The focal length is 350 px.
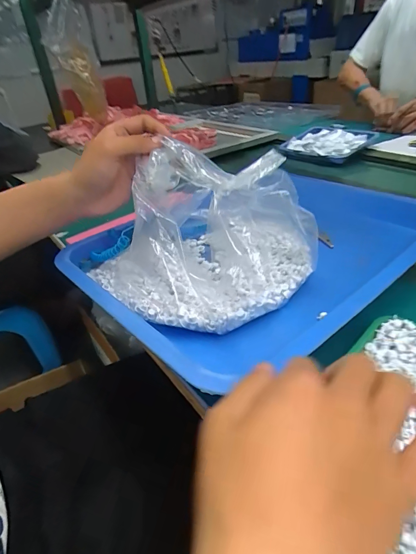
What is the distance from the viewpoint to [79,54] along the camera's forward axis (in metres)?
1.110

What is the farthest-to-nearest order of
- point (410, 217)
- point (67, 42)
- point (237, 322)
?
point (67, 42) → point (410, 217) → point (237, 322)

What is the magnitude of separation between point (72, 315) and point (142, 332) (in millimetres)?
890

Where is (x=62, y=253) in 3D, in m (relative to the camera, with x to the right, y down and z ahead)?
(-0.181, -0.029, 0.437)

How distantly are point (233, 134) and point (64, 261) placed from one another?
0.995m

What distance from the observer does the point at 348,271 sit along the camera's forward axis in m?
0.496

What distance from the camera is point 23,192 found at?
40.0 cm

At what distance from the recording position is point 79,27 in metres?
1.061

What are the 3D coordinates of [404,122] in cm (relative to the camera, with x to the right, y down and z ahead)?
(57.6, -45.4, 103.3)

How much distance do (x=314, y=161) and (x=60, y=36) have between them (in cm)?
88.2

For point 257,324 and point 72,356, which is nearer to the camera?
point 257,324

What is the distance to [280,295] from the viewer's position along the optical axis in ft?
1.172

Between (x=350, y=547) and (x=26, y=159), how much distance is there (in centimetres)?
115.0

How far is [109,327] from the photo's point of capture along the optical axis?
983mm

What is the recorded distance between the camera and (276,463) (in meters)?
0.152

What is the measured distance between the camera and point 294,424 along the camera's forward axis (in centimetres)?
16.0

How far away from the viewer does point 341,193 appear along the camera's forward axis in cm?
56.9

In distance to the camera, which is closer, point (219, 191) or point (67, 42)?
point (219, 191)

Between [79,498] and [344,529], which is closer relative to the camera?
[344,529]

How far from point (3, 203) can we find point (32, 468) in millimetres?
328

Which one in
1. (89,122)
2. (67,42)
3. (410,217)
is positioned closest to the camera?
(410,217)

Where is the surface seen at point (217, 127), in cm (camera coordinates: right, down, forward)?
(3.5, -55.7, 131.1)

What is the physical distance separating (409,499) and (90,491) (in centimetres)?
40.6
